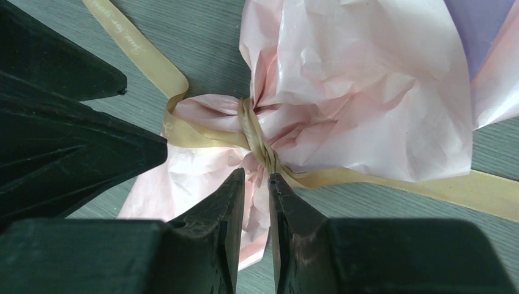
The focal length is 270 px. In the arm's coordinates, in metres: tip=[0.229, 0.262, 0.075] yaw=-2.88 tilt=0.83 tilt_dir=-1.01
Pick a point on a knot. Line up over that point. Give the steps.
Knot: pixel (260, 148)
Spot straight below the gripper: (263, 172)
Gap right in the picture ≈ 0.000 m
Gap up in the picture ≈ 0.016 m
Picture right, in the arm's axes = (cos(yaw), sin(yaw)) = (cos(-2.88), sin(-2.88)) = (-0.966, -0.259)
Picture up, in the arm's axes = (-sin(yaw), cos(yaw)) = (0.259, -0.966)
Move = gap right × picture right + gap up × picture up = 0.000 × (-0.966, -0.259) + 0.016 × (0.259, -0.966) = (0.004, -0.015) m
Goal = tip + move = (0.229, 0.262) + (0.004, -0.015) = (0.233, 0.247) m
Length of the move = √(0.004² + (-0.015)²) = 0.016 m
Lined up before moving (within 0.02 m)? 0.016 < 0.02, so yes
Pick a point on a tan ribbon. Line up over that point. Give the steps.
Tan ribbon: pixel (480, 191)
Spot straight below the gripper: (263, 172)
Gap right in the picture ≈ 0.134 m
Gap up in the picture ≈ -0.014 m
Picture right, in the arm's axes = (cos(yaw), sin(yaw)) = (cos(-2.88), sin(-2.88)) = (-0.966, -0.259)
Picture up, in the arm's axes = (-sin(yaw), cos(yaw)) = (0.259, -0.966)
Move = gap right × picture right + gap up × picture up = 0.134 × (-0.966, -0.259) + (-0.014) × (0.259, -0.966) = (-0.133, -0.021) m
Goal = tip + move = (0.229, 0.262) + (-0.133, -0.021) = (0.096, 0.241) m
Length of the move = √((-0.133)² + (-0.021)²) = 0.135 m
Lined up before moving (within 0.02 m)? 0.135 ≥ 0.02, so no
